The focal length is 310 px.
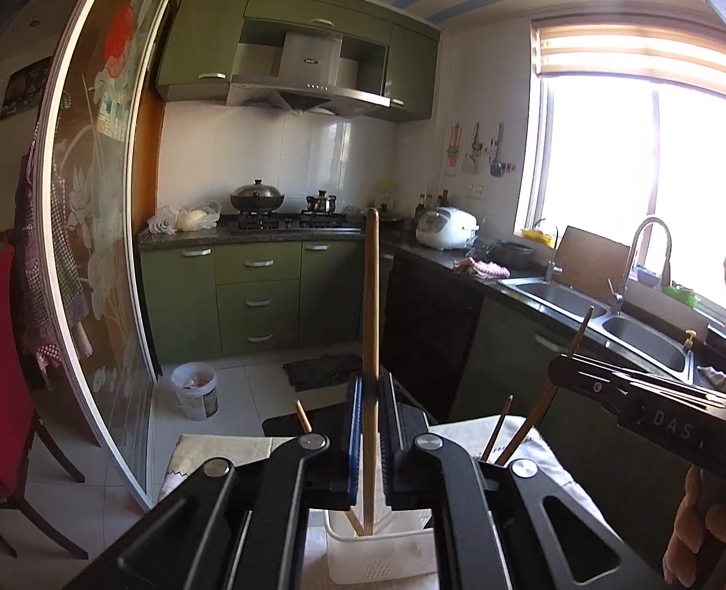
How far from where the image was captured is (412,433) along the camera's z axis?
8.6 cm

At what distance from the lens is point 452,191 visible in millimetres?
1844

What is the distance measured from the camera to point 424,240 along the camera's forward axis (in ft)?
5.012

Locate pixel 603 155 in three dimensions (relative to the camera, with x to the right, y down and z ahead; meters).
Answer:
(1.168, -0.702, 1.034)

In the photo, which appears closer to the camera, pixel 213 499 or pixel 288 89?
pixel 213 499

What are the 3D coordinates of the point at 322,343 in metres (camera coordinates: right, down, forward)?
(-0.256, 0.307, 1.902)

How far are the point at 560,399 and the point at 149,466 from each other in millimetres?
1534

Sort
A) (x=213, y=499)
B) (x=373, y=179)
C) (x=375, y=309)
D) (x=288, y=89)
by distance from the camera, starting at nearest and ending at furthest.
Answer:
(x=213, y=499)
(x=375, y=309)
(x=288, y=89)
(x=373, y=179)

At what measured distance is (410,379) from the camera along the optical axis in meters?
1.510

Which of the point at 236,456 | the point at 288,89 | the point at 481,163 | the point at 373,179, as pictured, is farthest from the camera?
the point at 373,179

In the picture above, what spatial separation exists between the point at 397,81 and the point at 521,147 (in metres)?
0.898

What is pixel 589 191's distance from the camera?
114.7 centimetres

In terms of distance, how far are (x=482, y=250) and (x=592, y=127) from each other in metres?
0.934

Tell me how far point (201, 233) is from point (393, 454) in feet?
5.389

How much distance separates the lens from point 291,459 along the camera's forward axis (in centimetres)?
7.2

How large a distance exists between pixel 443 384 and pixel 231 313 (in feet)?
3.747

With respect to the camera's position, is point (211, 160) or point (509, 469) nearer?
point (509, 469)

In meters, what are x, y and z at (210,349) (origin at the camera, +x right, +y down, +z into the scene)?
(-0.866, 0.304, 1.567)

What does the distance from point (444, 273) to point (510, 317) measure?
352 mm

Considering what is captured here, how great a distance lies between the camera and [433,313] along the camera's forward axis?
1.296m

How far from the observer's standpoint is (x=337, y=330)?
191.8 centimetres

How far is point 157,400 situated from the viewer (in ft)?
4.173

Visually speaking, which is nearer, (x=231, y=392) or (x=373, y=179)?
(x=231, y=392)
